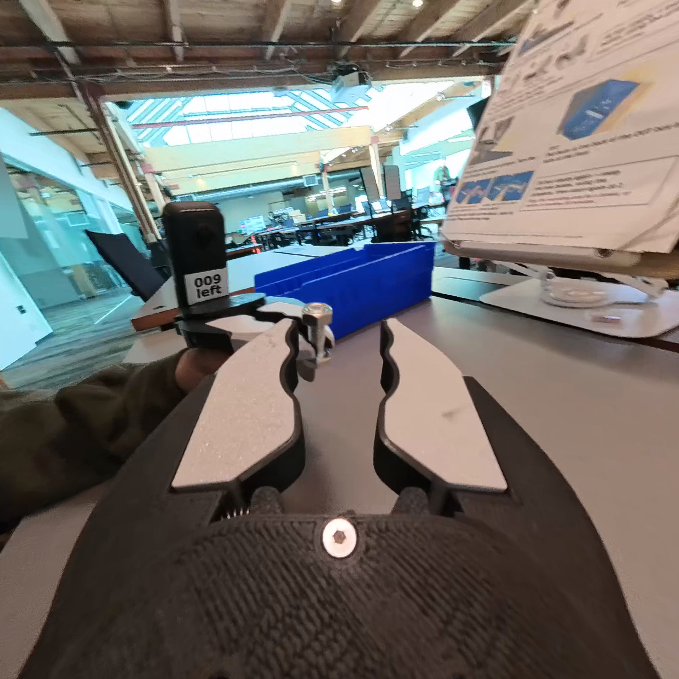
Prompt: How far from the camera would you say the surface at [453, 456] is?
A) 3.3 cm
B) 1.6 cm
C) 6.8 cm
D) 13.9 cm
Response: C)

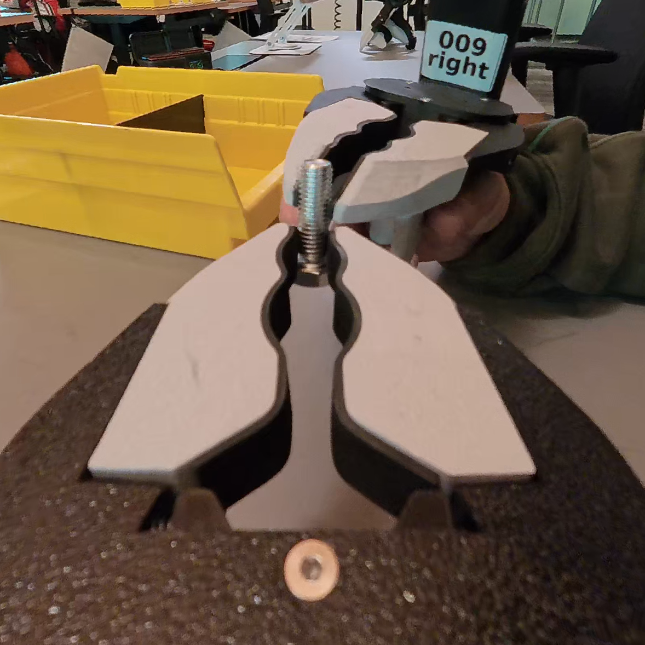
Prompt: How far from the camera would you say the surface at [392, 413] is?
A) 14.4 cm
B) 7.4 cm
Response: B)

